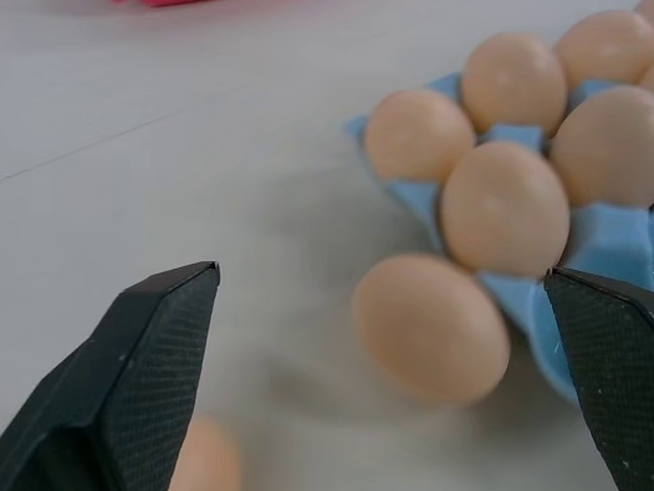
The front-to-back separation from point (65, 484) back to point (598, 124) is ten centimetres.
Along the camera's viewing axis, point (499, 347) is thirteen centimetres out.
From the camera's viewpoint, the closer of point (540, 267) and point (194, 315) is point (194, 315).
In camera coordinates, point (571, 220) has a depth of fifteen centimetres.
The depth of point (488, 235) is fourteen centimetres.
